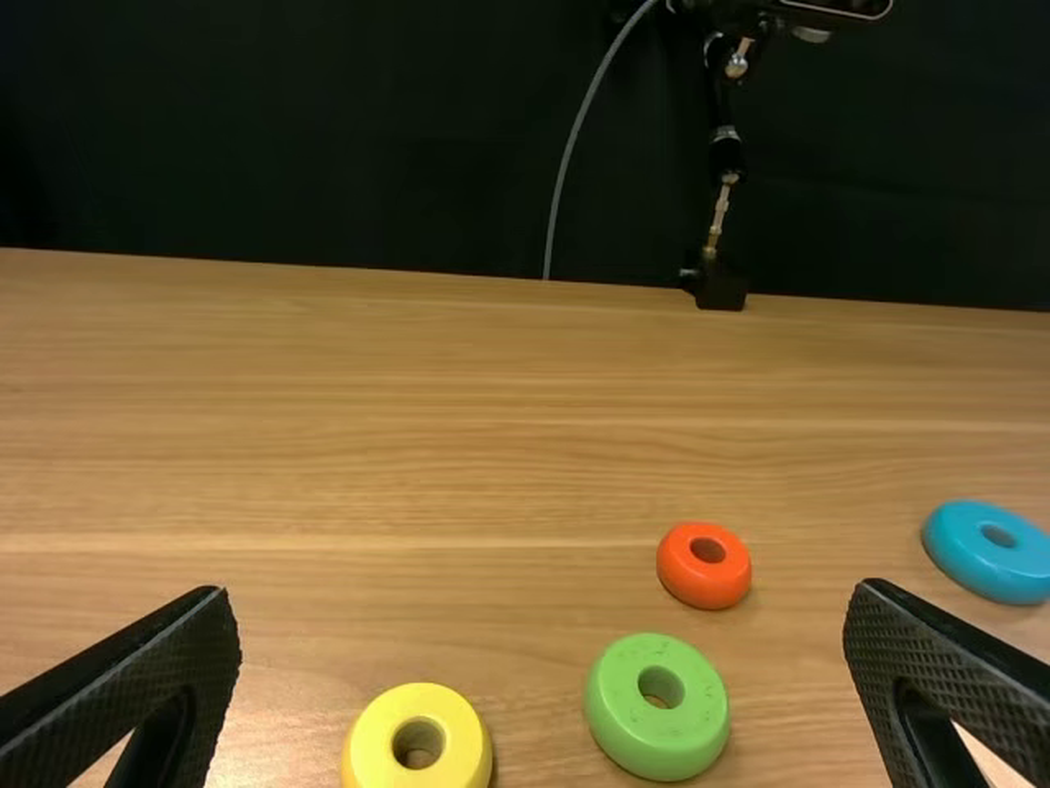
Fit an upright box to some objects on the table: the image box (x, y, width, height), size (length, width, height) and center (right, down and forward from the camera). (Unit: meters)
green ring: [584, 634, 146, 147]; [0.049, 0.047, 0.020]; [0.046, 0.116, 0.232] m
red ring: [656, 522, 95, 87]; [0.040, 0.036, 0.020]; [0.080, 0.082, 0.296] m

